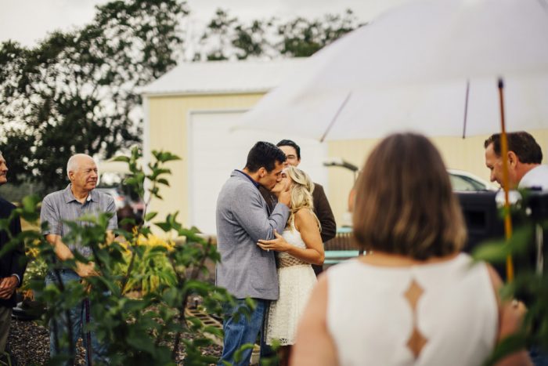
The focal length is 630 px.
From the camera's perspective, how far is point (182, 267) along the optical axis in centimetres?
235

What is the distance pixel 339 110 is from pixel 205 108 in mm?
11550

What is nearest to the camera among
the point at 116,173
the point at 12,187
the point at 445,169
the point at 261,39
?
the point at 445,169

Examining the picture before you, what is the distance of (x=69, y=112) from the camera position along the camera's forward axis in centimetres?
2561

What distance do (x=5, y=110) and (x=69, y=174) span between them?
479 inches

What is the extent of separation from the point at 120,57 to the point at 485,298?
102ft

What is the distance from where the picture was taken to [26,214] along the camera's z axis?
2215 millimetres

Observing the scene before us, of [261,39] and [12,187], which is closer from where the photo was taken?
[12,187]

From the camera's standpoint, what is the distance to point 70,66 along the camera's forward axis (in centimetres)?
2544

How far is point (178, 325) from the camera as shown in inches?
94.3

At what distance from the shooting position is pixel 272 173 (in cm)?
421

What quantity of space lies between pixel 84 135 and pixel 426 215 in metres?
26.8

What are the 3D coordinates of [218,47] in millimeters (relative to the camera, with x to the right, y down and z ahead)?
(-3433, -8307, 38688)

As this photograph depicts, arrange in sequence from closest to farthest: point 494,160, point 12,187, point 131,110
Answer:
point 494,160 < point 12,187 < point 131,110

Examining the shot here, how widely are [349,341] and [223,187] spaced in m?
2.62

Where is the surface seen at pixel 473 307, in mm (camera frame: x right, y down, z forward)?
(516, 322, 1633)

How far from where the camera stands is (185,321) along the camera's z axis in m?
2.42

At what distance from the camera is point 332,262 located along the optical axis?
257 inches

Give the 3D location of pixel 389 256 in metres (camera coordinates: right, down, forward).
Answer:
(0.31, 0.20, 1.70)

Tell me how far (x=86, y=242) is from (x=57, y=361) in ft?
1.56

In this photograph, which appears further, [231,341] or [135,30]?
[135,30]

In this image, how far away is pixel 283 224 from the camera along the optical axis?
4168 millimetres
